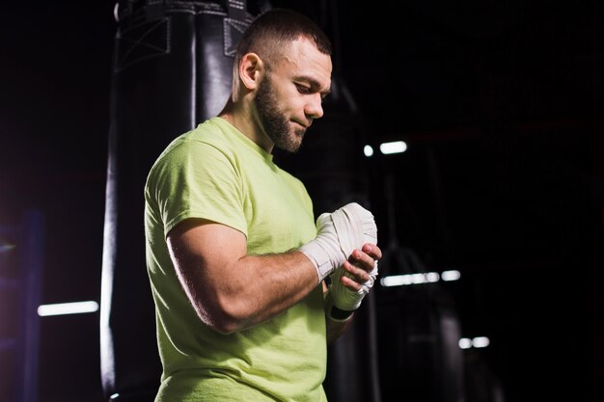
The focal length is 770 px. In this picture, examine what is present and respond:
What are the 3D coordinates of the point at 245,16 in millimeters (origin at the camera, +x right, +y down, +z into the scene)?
(-169, -551, 2307)

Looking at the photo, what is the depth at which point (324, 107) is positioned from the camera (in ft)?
10.7

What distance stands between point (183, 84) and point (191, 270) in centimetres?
95

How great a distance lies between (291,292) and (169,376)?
0.93 feet

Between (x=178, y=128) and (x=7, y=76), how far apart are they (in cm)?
398

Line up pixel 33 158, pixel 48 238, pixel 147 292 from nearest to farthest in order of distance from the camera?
pixel 147 292 < pixel 33 158 < pixel 48 238

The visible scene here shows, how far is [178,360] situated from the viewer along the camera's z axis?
139 centimetres

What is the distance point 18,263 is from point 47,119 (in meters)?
2.70

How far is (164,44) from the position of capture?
2.20 metres

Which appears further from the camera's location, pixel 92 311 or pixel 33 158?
pixel 92 311

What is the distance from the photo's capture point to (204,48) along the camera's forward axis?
7.16 feet

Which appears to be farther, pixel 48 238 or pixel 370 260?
pixel 48 238

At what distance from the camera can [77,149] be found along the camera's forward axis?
6910mm

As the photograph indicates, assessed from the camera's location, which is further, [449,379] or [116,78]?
[449,379]

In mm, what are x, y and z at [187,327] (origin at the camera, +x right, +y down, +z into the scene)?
(-206, 228, 1392)

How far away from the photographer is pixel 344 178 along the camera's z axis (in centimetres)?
326

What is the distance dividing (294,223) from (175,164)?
28cm

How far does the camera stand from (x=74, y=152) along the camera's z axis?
6.94 metres

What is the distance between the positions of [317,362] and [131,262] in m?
0.69

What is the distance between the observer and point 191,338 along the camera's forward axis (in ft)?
4.52

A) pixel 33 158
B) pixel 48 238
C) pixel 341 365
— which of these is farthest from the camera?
pixel 48 238

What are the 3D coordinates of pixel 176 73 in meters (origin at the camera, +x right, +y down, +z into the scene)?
(-0.35, -0.35, 2.15)

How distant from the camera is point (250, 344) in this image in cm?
138
